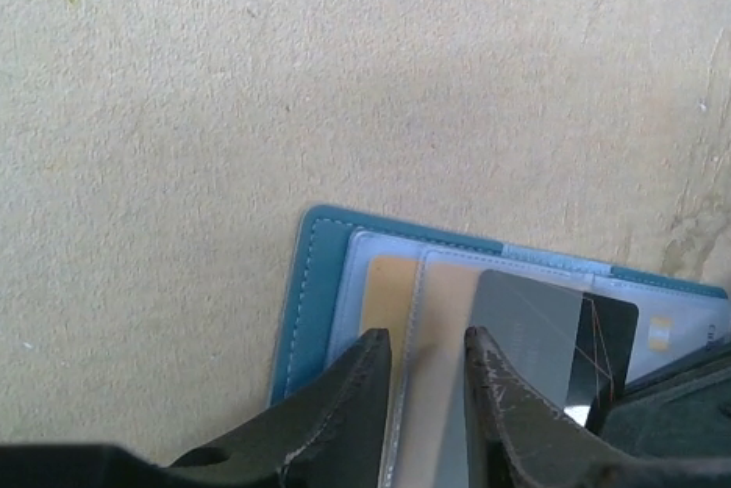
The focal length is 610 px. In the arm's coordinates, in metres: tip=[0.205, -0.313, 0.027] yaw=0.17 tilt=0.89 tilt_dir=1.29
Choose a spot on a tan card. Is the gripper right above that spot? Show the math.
Tan card: at (438, 307)
Going straight down, the gripper lands at: (407, 336)
Gap right in the picture ~ 0.008 m
Gap up in the picture ~ 0.008 m
Picture right, in the arm's axes = (cos(yaw), sin(yaw)) = (cos(0.17), sin(0.17)) = (0.986, 0.169)
Picture up, in the arm's axes = (-sin(yaw), cos(yaw)) = (-0.169, 0.986)
Move = gap right * picture right + gap up * picture up = 0.008 * (0.986, 0.169) + 0.008 * (-0.169, 0.986) = (0.007, 0.009) m
New position = tip + move = (0.205, -0.313) + (0.007, 0.009) = (0.212, -0.304) m
Length of the move = sqrt(0.007**2 + 0.009**2) = 0.011 m
Lined up (within 0.02 m)? 0.011 < 0.02, so yes
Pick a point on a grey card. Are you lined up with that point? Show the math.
Grey card: at (524, 330)
Going straight down, the gripper lands at: (407, 336)
Gap right in the picture ~ 0.034 m
Gap up in the picture ~ -0.001 m
Picture right, in the arm's axes = (cos(yaw), sin(yaw)) = (cos(0.17), sin(0.17)) = (0.986, 0.169)
Picture up, in the arm's axes = (-sin(yaw), cos(yaw)) = (-0.169, 0.986)
Move = gap right * picture right + gap up * picture up = 0.034 * (0.986, 0.169) + (-0.001) * (-0.169, 0.986) = (0.034, 0.005) m
New position = tip + move = (0.205, -0.313) + (0.034, 0.005) = (0.239, -0.308) m
Length of the move = sqrt(0.034**2 + 0.005**2) = 0.034 m
Lined up (within 0.02 m)? 0.034 >= 0.02, so no
